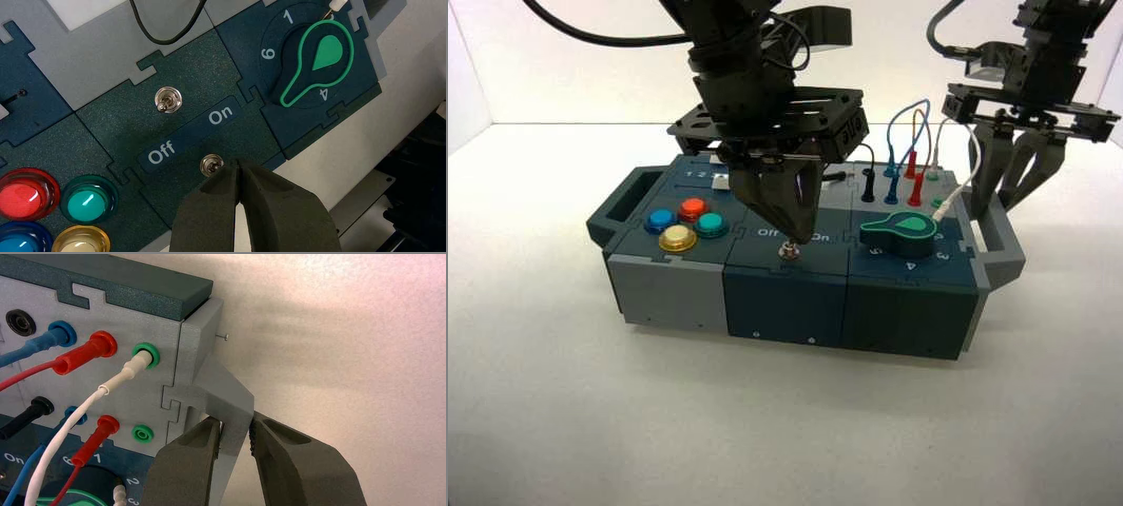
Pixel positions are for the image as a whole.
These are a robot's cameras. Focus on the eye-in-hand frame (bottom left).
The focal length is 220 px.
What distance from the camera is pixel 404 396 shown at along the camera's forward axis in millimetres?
195

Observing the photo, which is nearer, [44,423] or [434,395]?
[44,423]

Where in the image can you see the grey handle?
(226, 396)

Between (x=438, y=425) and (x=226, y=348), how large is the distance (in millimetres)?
205

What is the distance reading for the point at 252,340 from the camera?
0.632 ft

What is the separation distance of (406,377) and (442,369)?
0.024 m

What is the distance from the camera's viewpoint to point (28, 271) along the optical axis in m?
0.115

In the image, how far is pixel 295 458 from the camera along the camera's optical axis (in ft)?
0.253

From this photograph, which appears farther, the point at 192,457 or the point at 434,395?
the point at 434,395

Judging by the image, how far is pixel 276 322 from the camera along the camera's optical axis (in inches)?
7.16

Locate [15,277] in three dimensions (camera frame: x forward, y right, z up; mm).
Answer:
(116, -107, 55)

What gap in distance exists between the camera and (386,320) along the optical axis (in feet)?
0.552

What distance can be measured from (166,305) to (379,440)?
23.8 centimetres

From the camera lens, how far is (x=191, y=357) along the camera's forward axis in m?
0.119

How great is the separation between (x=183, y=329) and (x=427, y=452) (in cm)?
26.6

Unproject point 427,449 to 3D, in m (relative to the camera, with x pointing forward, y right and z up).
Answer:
(0.218, 0.203, -0.067)

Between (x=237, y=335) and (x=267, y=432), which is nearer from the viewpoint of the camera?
(x=267, y=432)

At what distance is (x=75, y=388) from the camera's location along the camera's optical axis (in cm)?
14.4
